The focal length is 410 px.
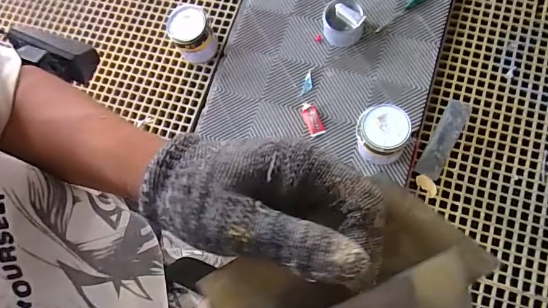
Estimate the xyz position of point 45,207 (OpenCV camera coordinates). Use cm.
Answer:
(-15.3, 3.6, 27.5)

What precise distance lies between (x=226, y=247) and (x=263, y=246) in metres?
0.019

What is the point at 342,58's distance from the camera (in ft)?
4.902

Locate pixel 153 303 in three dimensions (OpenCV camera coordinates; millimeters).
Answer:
(-99, 124, 338)

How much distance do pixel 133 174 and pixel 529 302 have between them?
0.745 feet

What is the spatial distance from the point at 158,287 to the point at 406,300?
22.9cm

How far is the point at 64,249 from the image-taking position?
282mm

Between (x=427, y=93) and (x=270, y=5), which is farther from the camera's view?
(x=270, y=5)

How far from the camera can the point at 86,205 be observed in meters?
0.307

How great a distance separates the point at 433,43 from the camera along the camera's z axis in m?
1.452

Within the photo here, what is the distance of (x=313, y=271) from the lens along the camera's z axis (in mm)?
184

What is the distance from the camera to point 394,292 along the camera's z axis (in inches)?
7.47

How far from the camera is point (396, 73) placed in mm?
1442

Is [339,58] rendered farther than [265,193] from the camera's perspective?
Yes

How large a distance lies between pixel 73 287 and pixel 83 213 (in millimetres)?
53

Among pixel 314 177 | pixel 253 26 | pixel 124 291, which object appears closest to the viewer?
pixel 314 177

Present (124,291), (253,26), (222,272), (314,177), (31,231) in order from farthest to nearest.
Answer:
(253,26) > (124,291) > (31,231) > (222,272) > (314,177)

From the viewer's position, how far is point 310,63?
60.03 inches

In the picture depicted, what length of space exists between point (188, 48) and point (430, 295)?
152.7 cm

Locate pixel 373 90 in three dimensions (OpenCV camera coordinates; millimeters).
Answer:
(365, -231, 1481)

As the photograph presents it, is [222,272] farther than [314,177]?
Yes

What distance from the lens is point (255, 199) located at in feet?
0.660

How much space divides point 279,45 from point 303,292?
1.444m
